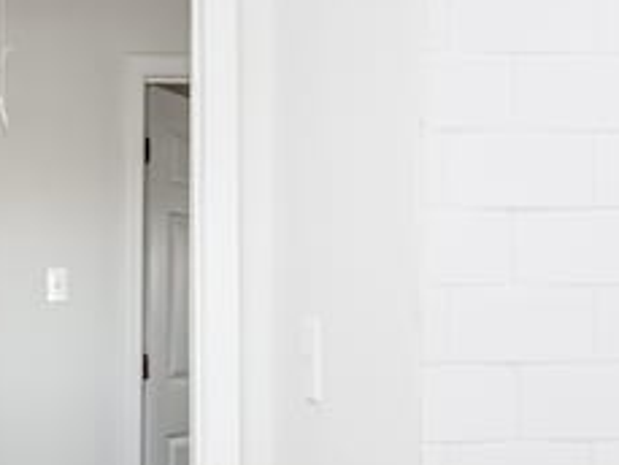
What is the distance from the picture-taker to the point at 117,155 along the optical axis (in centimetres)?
299

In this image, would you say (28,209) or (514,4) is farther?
(28,209)

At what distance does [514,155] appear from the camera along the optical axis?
98 cm

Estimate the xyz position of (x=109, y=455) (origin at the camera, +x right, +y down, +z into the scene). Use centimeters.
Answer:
(-65, 73, 289)

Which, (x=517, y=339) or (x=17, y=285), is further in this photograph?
(x=17, y=285)

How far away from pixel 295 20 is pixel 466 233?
2.25 feet

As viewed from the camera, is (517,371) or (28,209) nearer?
(517,371)

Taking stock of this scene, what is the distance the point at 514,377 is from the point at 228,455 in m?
0.78

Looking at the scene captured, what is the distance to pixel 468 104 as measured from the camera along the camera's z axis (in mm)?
971

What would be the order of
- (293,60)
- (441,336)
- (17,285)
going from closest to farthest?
(441,336), (293,60), (17,285)

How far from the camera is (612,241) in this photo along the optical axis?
996mm

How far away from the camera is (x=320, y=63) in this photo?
4.45ft

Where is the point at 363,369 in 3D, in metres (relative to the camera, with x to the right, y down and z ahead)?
(0.06, 0.16, 1.11)

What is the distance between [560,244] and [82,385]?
2.18 m

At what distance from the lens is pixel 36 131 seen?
2.93 meters

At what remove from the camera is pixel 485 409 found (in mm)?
940

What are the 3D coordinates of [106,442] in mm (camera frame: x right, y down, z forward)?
(-655, 683, 2889)

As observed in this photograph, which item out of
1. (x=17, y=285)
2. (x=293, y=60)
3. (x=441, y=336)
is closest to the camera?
(x=441, y=336)

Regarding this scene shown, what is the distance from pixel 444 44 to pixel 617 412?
398 millimetres

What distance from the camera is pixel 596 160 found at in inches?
39.3

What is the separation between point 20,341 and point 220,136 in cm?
149

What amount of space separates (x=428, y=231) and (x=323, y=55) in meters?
0.47

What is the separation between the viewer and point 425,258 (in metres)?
0.94
